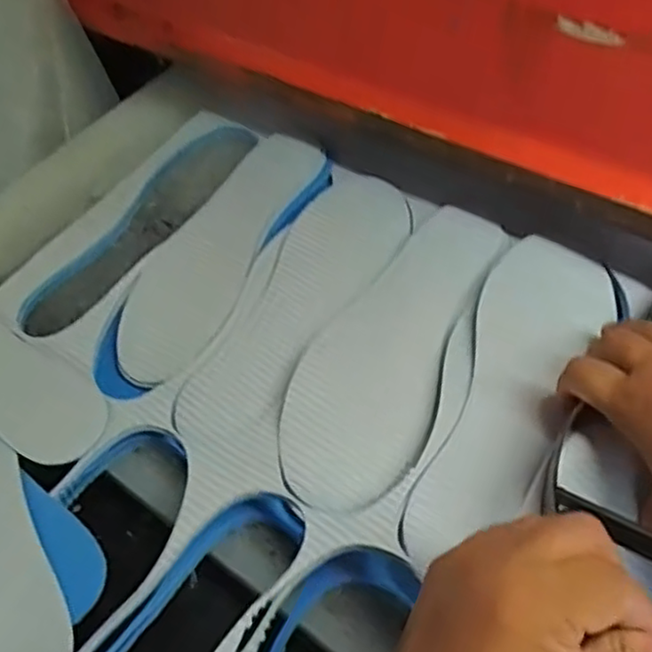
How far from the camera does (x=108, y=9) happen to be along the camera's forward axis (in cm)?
64.0

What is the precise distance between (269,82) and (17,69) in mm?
237

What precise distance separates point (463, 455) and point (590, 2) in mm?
265

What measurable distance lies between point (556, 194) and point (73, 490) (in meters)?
0.373

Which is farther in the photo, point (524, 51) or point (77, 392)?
point (77, 392)

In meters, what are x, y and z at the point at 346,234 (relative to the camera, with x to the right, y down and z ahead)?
(0.016, -0.071, 0.520)

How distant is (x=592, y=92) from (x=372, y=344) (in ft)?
0.681

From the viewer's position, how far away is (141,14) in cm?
62.5

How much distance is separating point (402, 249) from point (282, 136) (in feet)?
0.568

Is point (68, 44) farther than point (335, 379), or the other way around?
point (68, 44)

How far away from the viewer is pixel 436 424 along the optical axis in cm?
40.5

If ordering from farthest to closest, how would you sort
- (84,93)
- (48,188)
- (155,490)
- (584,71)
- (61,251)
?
(84,93) → (48,188) → (61,251) → (155,490) → (584,71)

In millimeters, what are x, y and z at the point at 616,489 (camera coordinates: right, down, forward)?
(162, 91, 374)

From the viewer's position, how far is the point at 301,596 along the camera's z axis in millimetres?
371

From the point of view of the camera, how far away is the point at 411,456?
1.327 ft

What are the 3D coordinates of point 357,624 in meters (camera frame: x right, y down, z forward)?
(0.018, 0.172, 0.385)

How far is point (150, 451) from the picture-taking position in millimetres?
458

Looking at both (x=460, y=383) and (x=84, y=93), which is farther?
(x=84, y=93)

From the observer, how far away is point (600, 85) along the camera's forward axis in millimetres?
400

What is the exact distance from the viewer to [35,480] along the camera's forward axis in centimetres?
42.3

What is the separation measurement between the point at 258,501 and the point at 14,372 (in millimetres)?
233

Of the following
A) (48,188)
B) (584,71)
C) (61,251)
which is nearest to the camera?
(584,71)

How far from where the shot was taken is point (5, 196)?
0.605m
